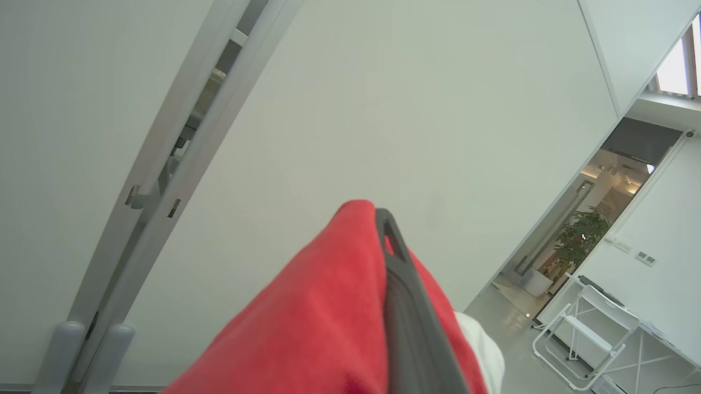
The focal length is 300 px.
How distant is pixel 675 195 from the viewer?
7.708ft

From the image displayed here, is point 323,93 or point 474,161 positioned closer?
point 323,93

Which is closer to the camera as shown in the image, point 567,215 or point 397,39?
point 397,39

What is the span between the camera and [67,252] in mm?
416

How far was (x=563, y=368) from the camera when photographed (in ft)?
7.701

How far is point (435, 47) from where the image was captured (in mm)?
452

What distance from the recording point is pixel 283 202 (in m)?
0.515

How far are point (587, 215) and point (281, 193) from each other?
4.218 meters

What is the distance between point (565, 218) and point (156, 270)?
440.2cm

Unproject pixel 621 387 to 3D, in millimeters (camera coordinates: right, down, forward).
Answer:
(2087, 1474, 2138)

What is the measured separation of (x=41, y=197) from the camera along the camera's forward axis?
0.374 metres

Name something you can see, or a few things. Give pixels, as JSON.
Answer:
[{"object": "bright red soft fabric garment", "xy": [313, 314]}]

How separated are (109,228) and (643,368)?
3285mm

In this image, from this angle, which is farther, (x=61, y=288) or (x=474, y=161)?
(x=474, y=161)

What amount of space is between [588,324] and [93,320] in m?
3.168

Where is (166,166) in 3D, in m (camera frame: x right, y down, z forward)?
(-0.259, -0.044, 0.424)

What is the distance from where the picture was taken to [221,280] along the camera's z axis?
536mm

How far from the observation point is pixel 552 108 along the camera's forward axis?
61.8 centimetres
